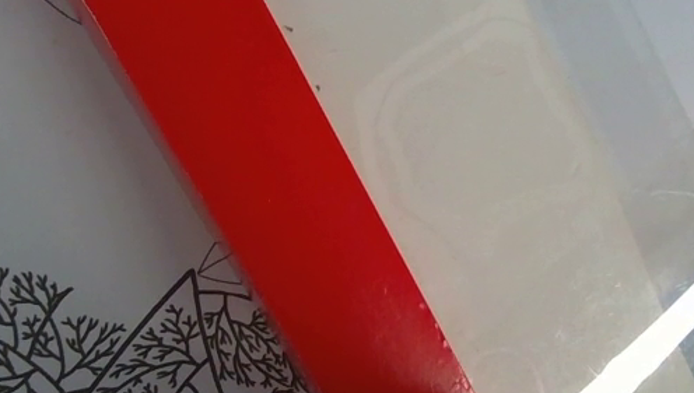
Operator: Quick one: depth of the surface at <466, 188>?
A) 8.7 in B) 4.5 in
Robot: B)
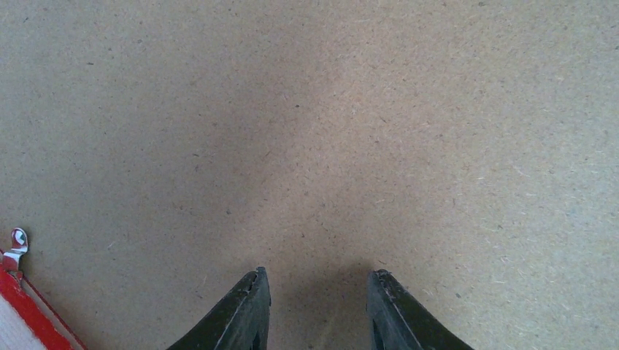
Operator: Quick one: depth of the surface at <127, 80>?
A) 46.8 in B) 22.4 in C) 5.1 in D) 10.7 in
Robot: C)
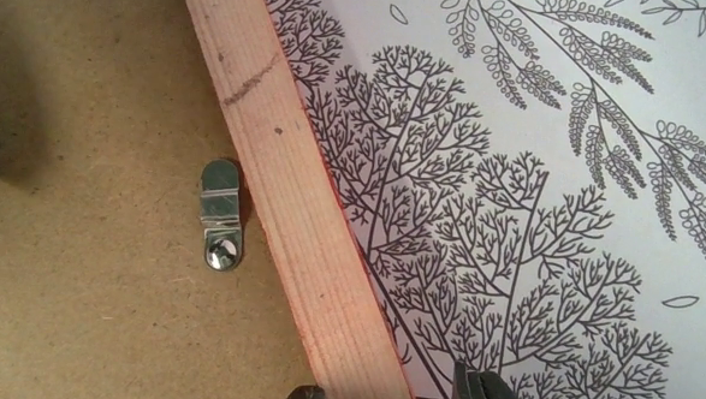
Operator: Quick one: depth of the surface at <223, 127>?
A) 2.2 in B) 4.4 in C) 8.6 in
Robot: B)
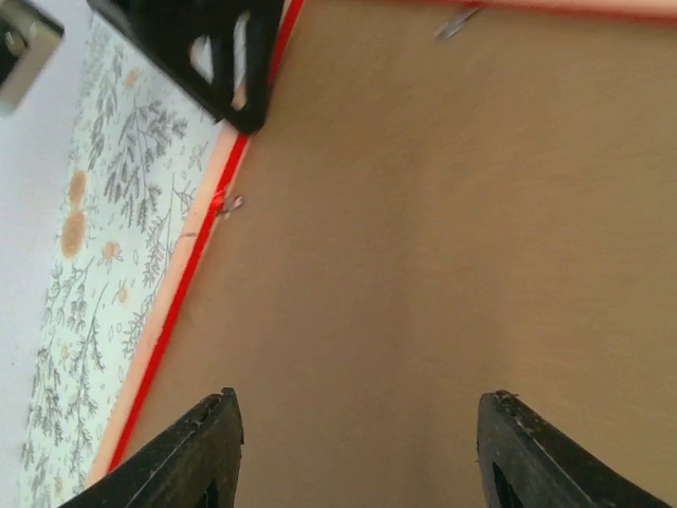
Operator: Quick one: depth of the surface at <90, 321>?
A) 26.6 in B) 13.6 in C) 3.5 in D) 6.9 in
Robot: B)
